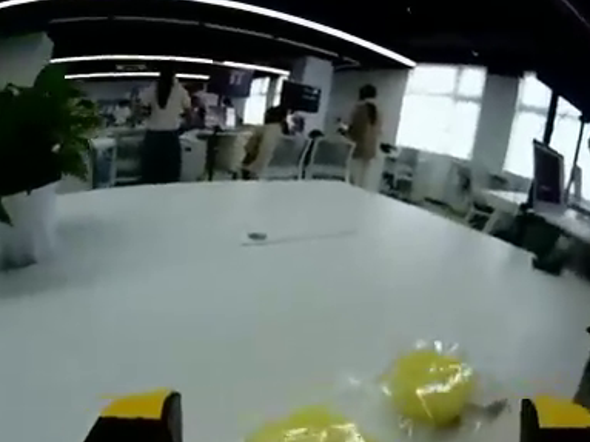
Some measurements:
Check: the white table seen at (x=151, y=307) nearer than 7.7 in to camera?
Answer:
no
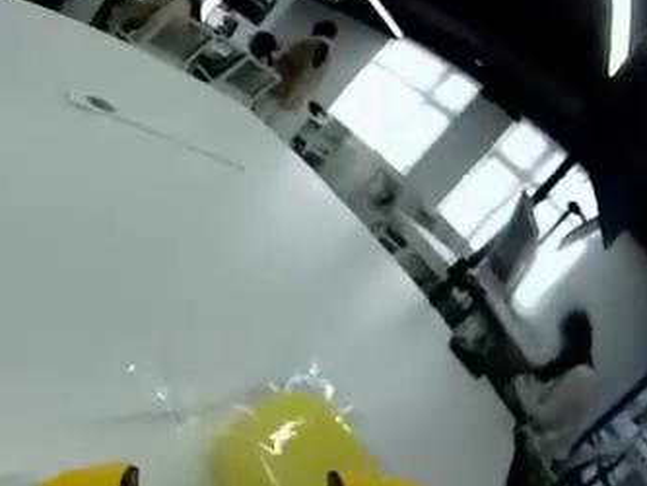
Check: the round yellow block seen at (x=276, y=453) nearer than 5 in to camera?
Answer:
no
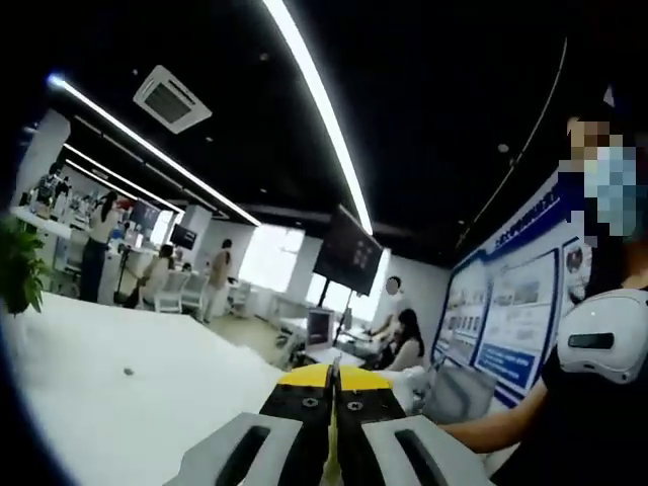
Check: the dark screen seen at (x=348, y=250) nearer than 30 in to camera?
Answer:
no
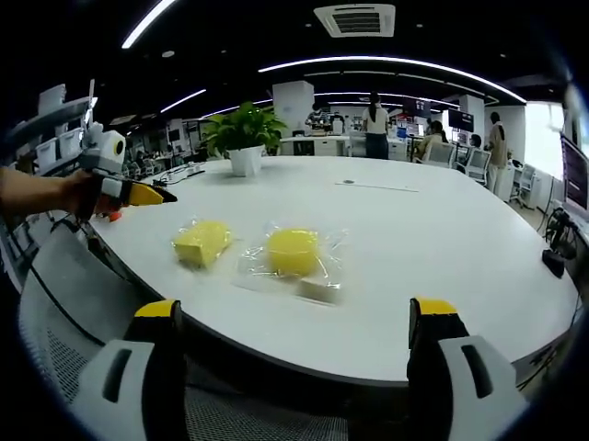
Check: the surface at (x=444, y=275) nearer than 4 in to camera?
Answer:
no
